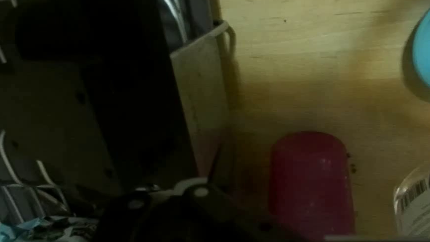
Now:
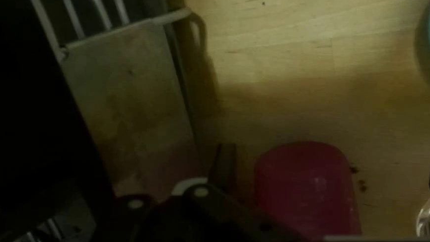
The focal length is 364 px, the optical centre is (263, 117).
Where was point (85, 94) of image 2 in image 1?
[179, 90]
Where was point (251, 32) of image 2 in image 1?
[273, 42]
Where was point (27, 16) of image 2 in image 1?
[160, 39]
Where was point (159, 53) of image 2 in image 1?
[213, 59]
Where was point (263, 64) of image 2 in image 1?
[280, 68]
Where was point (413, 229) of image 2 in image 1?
[392, 206]
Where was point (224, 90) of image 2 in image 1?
[246, 87]
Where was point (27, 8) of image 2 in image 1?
[160, 33]
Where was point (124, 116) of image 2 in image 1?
[196, 107]
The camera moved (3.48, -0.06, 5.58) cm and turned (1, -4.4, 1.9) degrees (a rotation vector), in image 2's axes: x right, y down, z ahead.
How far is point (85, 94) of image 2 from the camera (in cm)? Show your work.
Match in image 1: (179, 90)
Lens distortion: small
With the camera's turn undone = (179, 90) rotated by (-1, 4.4, -1.9) degrees = (207, 99)
Disparity in x = 207 - 85 = 122 px
Pixels from centre = 207 - 263 = -56 px
Depth = (focal length * move right - pixels from centre * move ahead) / disparity = (364 * 3.48 - (-56) * 5.58) / 122 = (1266.72 - (-312.48)) / 122 = 1579.2 / 122 = 12.9 cm
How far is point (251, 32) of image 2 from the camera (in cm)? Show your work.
Match in image 1: (273, 42)
Lens distortion: small
With the camera's turn undone = (273, 42) rotated by (-1, 4.4, -1.9) degrees = (299, 48)
Disparity in x = 299 - 251 = 48 px
Pixels from centre = 299 - 263 = 36 px
Depth = (focal length * move right - pixels from centre * move ahead) / disparity = (364 * 3.48 - 36 * 5.58) / 48 = (1266.72 - 200.88) / 48 = 1065.84 / 48 = 22.2 cm
